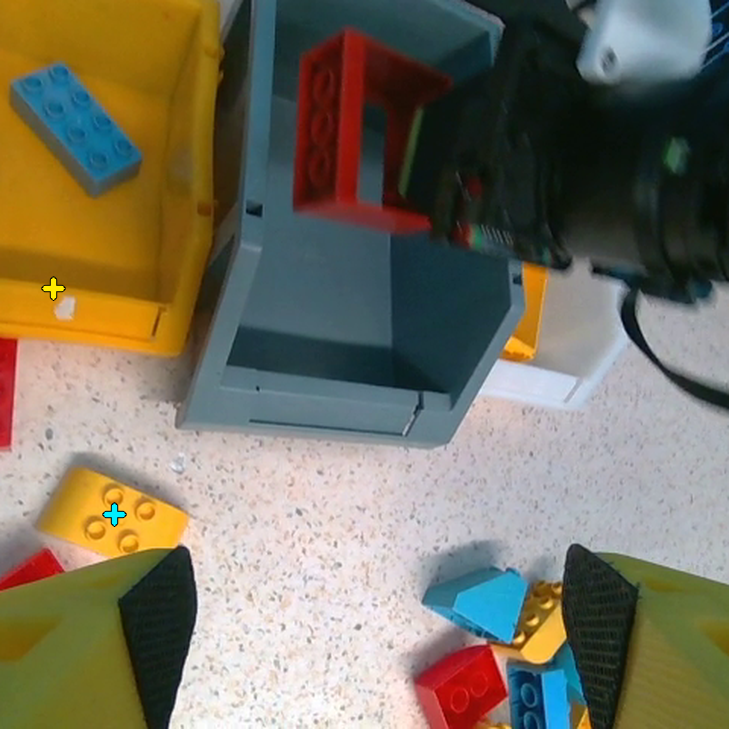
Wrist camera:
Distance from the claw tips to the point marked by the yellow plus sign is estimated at 230 millimeters.
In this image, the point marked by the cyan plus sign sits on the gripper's left.
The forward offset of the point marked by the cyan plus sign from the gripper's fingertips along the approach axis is 142 millimeters.
